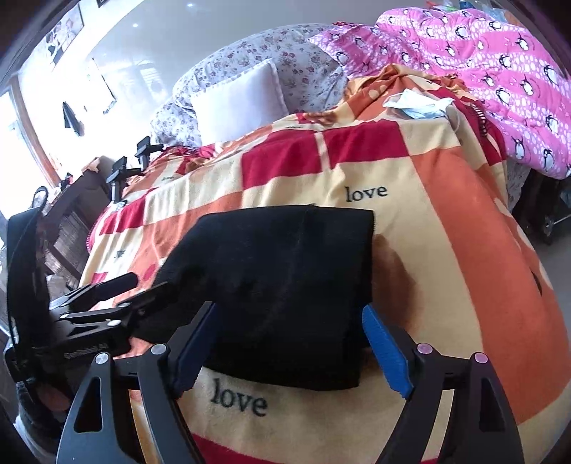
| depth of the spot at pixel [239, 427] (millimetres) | 126 |
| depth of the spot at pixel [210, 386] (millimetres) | 155 |
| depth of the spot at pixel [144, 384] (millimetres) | 49 |
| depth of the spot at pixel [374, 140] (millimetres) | 271 |
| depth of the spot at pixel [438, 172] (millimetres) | 222 |
